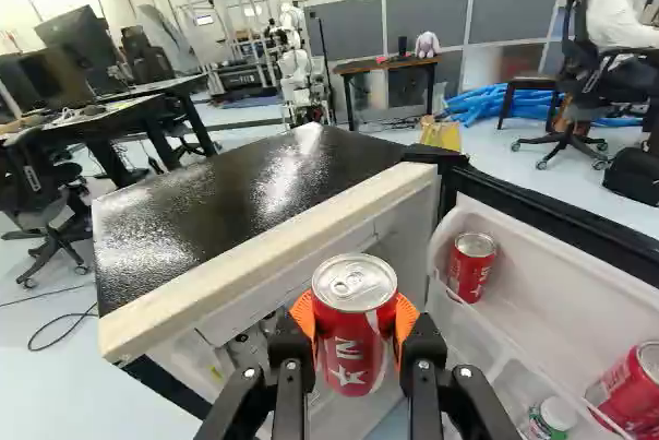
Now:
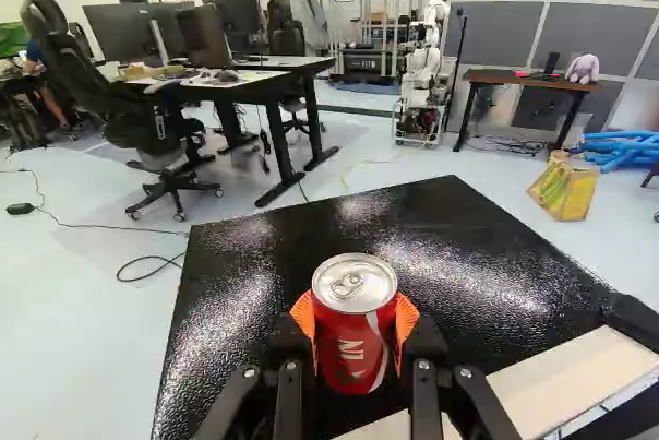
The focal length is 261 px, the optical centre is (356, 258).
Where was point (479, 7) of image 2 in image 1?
[328, 7]
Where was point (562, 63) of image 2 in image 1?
[411, 45]
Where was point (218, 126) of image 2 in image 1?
[99, 171]
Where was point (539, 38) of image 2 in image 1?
[386, 27]
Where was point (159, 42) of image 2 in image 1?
[6, 95]
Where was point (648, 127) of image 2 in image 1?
[492, 82]
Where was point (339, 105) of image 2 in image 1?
[229, 122]
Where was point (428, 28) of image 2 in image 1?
[287, 32]
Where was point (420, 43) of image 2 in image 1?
[284, 46]
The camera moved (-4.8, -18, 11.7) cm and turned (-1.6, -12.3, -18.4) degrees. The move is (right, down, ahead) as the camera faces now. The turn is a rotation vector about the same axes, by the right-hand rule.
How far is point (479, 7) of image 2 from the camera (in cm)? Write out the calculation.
In image 1: (328, 7)
Lens distortion: too large to triangulate
Depth by eye: about 235.0 cm
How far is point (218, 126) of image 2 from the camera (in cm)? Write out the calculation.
In image 1: (99, 171)
Lens distortion: small
Corrected for the turn = (99, 171) rotated by (1.6, 12.3, 18.4) degrees = (222, 118)
Disparity in y = 118 - 126 = -8 px, too small to triangulate
Depth by eye: about 340.7 cm
